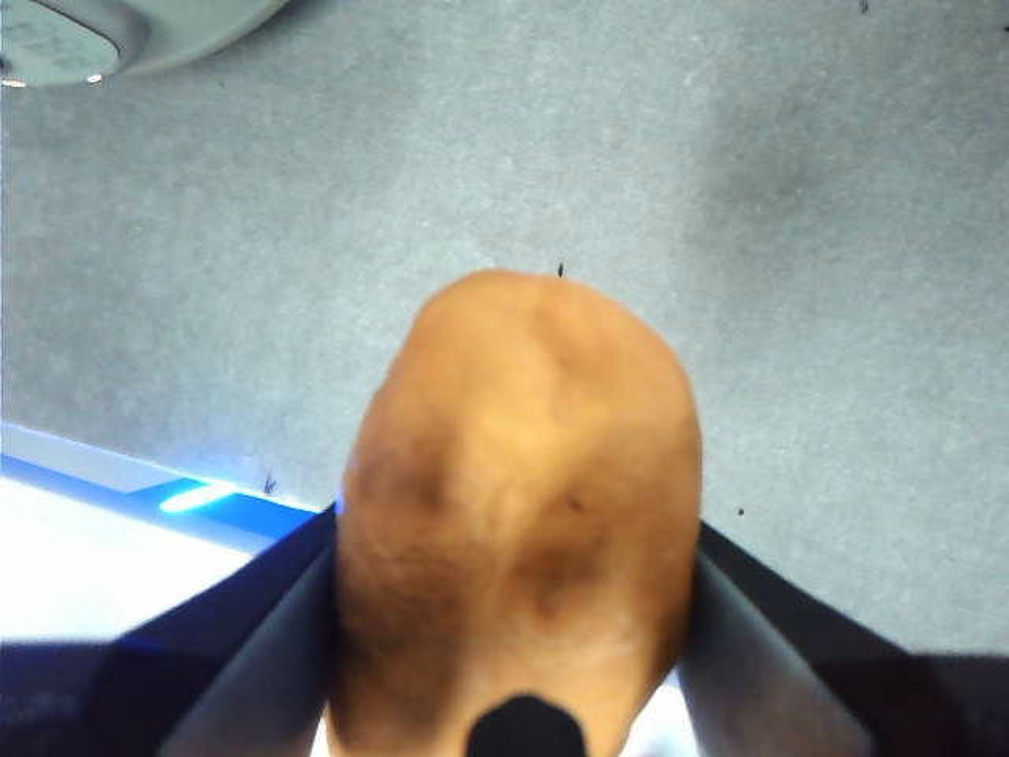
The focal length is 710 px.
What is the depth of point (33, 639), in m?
0.358
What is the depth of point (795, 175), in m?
0.282
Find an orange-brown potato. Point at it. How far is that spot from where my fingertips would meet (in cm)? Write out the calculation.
Where the fingertips would meet: pixel (516, 513), depth ≈ 13.4 cm
Orange-brown potato: pixel (521, 521), depth ≈ 8.5 cm
Ahead = object depth - fingertip depth = 8.5 - 13.4 = -4.9 cm
Right of the fingertips ≈ 0.1 cm
Down from the fingertips ≈ -0.8 cm
Distance = √(ahead² + right² + down²) = √((-4.9)² + 0.1² + (-0.8)²) = 5.0 cm
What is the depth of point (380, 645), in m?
0.093
